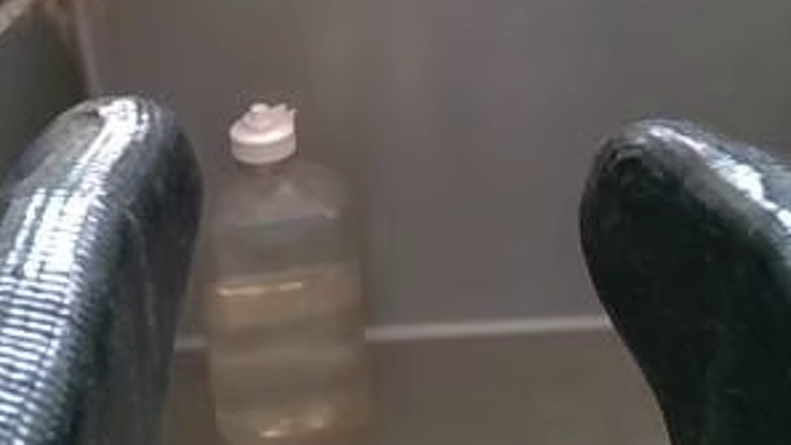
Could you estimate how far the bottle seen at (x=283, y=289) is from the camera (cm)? Roughly 50.0 cm.
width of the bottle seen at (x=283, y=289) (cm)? Roughly 7.2 cm.
